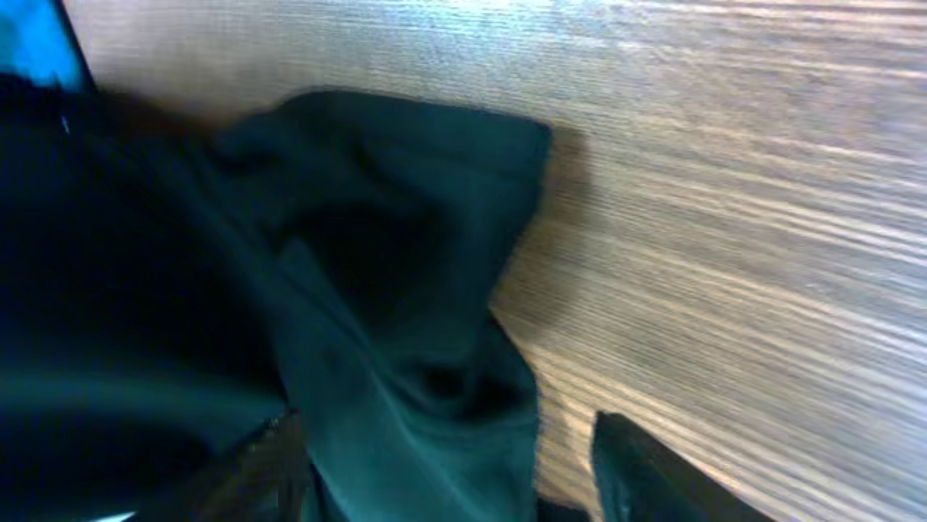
hand lateral shift for the plain black soft garment at (249,270) (mm; use signs: + is right) = -88
TCP approach offset of the plain black soft garment at (249,270) (mm) = 105
